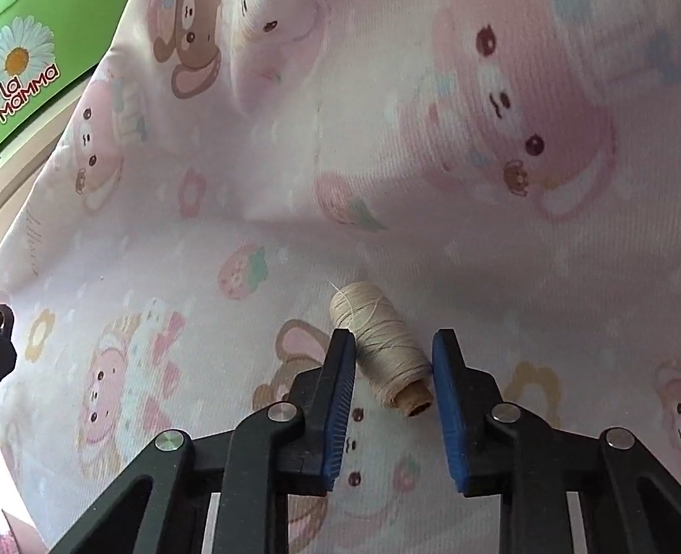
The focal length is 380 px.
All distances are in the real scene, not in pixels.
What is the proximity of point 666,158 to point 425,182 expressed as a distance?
0.234 ft

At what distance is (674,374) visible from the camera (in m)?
0.11

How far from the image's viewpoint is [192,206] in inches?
8.11

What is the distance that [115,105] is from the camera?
0.19 meters

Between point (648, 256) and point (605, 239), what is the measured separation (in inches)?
0.63

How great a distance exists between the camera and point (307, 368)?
0.15 metres

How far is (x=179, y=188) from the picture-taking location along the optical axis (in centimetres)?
20.7

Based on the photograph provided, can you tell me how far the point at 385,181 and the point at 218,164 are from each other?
0.389ft

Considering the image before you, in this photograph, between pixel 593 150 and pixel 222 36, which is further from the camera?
pixel 222 36

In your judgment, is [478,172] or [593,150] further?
[478,172]

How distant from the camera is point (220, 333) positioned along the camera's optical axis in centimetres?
16.6

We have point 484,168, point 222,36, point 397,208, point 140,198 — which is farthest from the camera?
point 140,198

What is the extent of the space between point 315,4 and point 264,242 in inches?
4.61

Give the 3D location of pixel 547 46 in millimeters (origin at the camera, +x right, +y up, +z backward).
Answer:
(43, 49, -60)

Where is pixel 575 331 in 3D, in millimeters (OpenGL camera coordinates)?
(91, -24, -127)

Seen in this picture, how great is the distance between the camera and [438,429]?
129 mm

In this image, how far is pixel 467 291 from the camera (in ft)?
0.47

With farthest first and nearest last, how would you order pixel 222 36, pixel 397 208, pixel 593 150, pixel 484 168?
pixel 222 36
pixel 397 208
pixel 484 168
pixel 593 150

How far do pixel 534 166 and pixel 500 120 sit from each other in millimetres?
17

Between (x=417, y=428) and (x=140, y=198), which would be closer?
(x=417, y=428)

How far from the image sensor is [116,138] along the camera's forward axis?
197 millimetres

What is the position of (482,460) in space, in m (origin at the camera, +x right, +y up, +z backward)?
(0.029, -0.040, -0.070)

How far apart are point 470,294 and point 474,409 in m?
0.07
